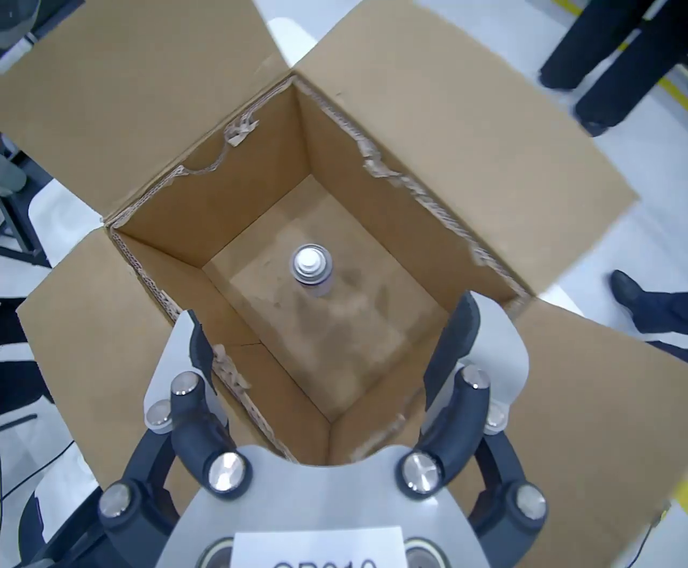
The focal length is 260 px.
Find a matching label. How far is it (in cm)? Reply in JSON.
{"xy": [317, 549], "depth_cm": 4.5}
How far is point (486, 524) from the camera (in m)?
0.062
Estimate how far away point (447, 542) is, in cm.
4.8
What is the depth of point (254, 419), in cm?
20.4
